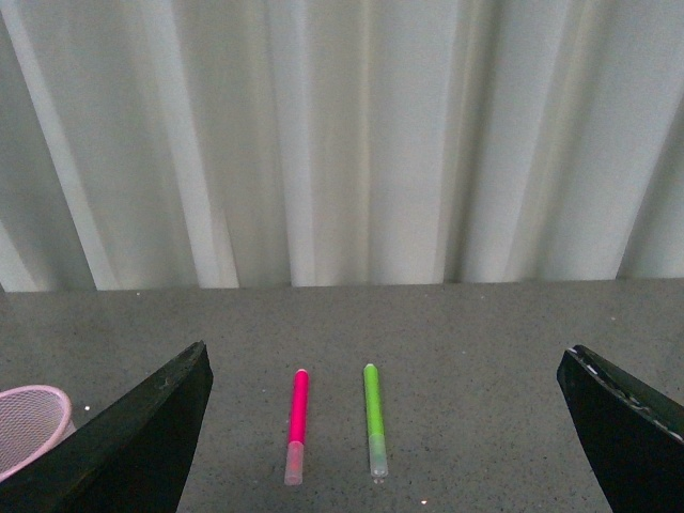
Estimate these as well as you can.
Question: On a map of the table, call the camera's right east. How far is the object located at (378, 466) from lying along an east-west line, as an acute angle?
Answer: 90°

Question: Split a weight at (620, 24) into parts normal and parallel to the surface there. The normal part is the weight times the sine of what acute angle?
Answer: 5°

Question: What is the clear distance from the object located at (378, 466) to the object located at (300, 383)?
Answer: 6.1 cm

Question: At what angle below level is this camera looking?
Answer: 28°

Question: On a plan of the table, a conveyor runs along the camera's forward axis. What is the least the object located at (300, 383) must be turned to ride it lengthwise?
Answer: 0°

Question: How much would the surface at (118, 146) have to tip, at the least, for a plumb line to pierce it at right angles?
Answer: 84°

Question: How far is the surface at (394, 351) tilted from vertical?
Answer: 90°

